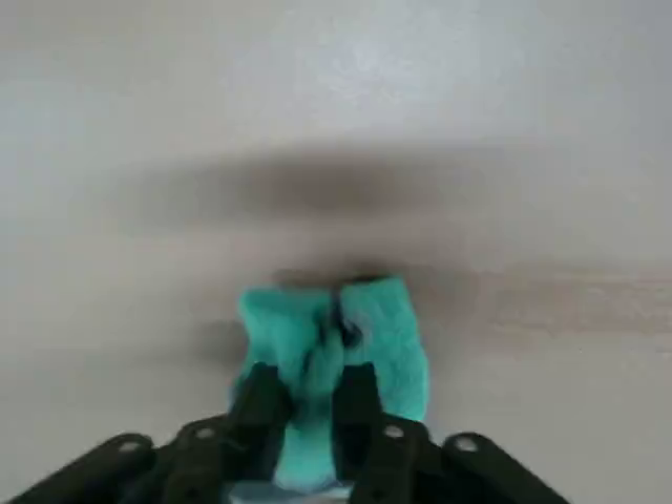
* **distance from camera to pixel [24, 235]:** 21.2 cm.
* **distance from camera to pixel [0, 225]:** 21.1 cm.
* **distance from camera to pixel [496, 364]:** 21.6 cm.
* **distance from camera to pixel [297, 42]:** 17.6 cm.
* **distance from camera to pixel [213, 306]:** 21.6 cm.
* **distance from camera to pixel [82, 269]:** 21.5 cm.
